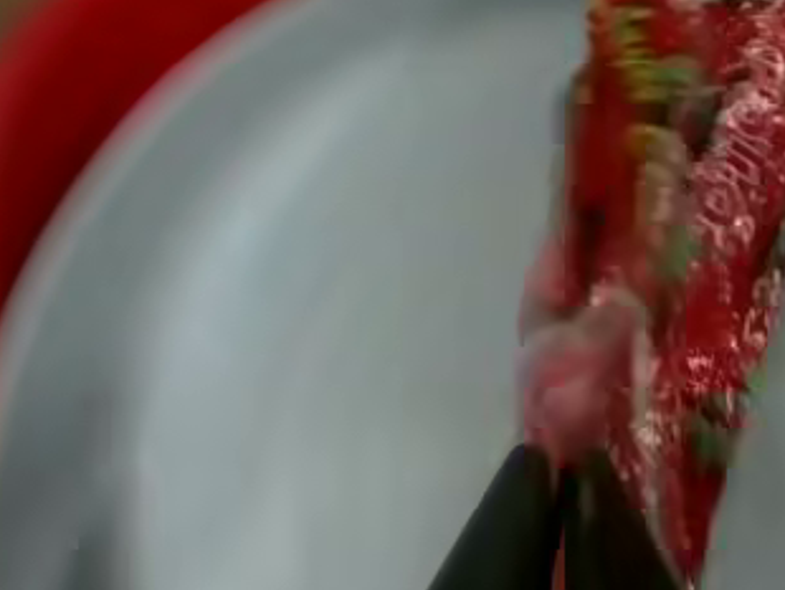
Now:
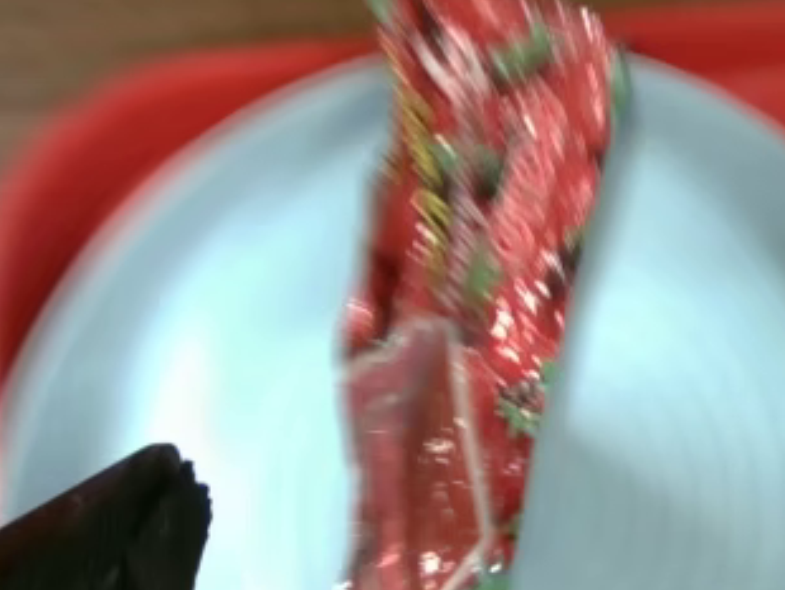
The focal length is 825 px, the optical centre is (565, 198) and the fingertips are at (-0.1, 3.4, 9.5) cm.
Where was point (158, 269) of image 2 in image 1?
[200, 163]
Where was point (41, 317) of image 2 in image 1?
[55, 219]
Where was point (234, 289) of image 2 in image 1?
[285, 194]
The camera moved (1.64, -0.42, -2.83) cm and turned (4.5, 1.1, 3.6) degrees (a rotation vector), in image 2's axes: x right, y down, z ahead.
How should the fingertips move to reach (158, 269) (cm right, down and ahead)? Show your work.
In image 1: (200, 163)
Lens distortion: small, but the shift is too small to rely on once the turn is undone
Depth by eye: about 15.6 cm
Right of the camera = (x - centre x) * depth / focal length = (158 - 565) * 15.6 / 825 = -7.7 cm
Down from the camera = (y - centre y) * depth / focal length = (269 - 198) * 15.6 / 825 = 1.3 cm
Offset = (right, down, depth) - fingertips = (-7.7, 1.3, 15.6) - (-0.1, 3.4, 9.5) = (-7.6, -2.1, 6.1) cm
If I closed now, would that point be between the fingertips? no
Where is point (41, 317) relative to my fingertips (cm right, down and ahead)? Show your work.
In image 1: (55, 219)
Lens distortion: small
With the camera's turn undone = (55, 219) rotated by (-4.5, -1.1, -3.6) degrees = (34, 318)
Shift in x = 34 - 41 = -7 px, too small to triangulate
Depth by eye: about 15.5 cm
Right of the camera: about -10.0 cm
Down from the camera: about 2.3 cm
Offset = (right, down, depth) - fingertips = (-10.0, 2.3, 15.5) - (-0.1, 3.4, 9.5) = (-9.9, -1.1, 6.0) cm
If I closed now, would that point be between the fingertips? no
